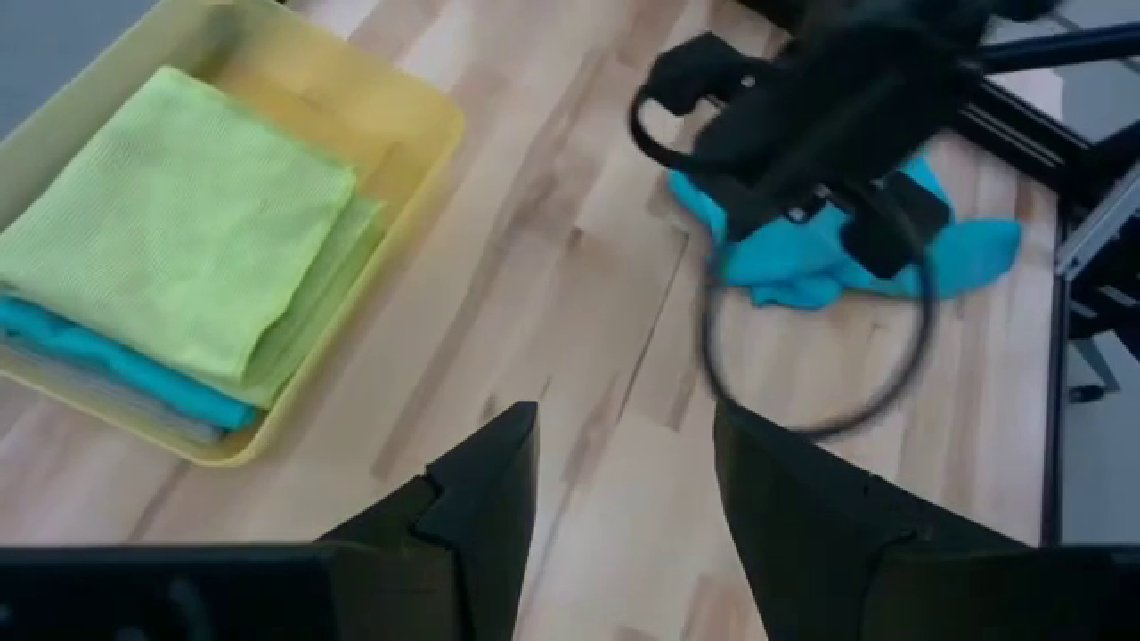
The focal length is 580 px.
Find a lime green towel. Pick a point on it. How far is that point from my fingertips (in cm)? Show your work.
Where the fingertips would meet: at (628, 427), depth: about 11.0 cm
Lime green towel: at (164, 246), depth: about 30.5 cm
Forward = object depth - fingertip depth = 30.5 - 11.0 = 19.5 cm
Right of the fingertips: about -23.0 cm
Down from the fingertips: about -6.2 cm
Total distance = sqrt(forward^2 + right^2 + down^2) = sqrt(19.5^2 + (-23.0)^2 + (-6.2)^2) = 30.8 cm
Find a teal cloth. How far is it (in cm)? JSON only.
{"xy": [793, 266], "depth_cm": 45.2}
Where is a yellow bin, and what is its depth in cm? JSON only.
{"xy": [339, 97], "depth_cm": 40.5}
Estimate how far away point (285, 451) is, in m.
0.337
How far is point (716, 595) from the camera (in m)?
0.379
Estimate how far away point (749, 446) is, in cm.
8.7
